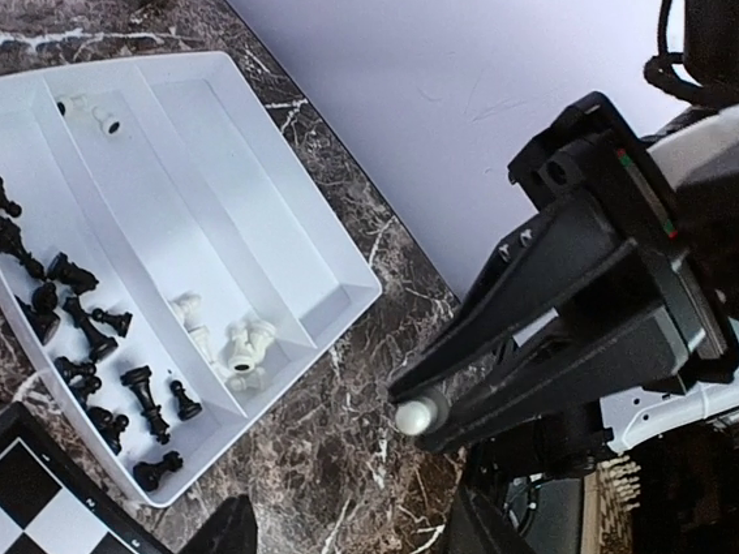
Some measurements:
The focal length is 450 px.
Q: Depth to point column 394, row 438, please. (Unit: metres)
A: Approximately 0.377m
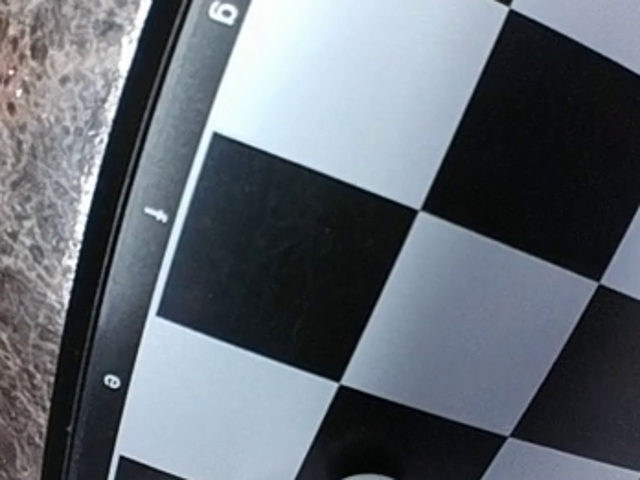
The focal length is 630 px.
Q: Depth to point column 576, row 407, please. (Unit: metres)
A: Approximately 0.100m
